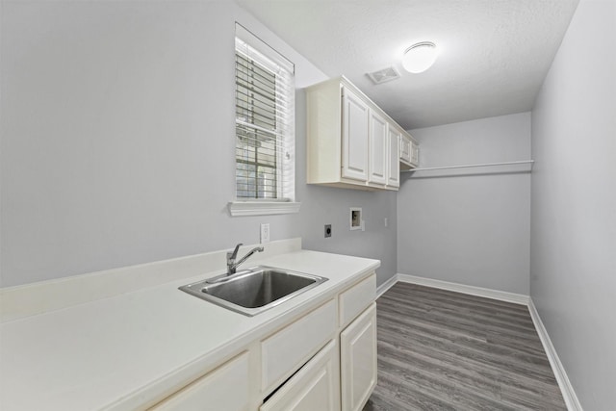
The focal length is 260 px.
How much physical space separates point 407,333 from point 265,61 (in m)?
2.61

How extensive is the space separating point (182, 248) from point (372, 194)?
2.43 m

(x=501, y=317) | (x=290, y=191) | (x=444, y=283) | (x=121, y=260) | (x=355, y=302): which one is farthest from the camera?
(x=444, y=283)

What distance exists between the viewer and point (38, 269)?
86 centimetres

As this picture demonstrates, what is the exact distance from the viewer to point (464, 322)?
2.65 m

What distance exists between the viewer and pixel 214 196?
139 centimetres

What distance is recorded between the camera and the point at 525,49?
6.38 feet

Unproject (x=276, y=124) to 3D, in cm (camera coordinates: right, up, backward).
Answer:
(-23, 59, -185)

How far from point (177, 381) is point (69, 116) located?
976 millimetres

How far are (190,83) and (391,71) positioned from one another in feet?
5.77

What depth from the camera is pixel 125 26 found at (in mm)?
1057

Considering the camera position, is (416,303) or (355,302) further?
(416,303)

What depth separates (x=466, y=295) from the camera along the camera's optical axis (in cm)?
348

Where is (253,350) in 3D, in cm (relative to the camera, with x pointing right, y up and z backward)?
(-16, -44, -77)

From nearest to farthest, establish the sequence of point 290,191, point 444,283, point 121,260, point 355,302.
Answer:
point 121,260
point 355,302
point 290,191
point 444,283

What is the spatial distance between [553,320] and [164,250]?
2.82 meters

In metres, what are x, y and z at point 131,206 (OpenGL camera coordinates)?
(-0.75, 0.00, -1.08)

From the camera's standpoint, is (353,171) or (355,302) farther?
(353,171)

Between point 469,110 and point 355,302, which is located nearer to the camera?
point 355,302

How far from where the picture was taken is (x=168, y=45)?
1203mm

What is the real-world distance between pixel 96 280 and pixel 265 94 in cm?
141

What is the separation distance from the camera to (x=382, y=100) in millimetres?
2949

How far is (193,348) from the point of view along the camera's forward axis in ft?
2.11
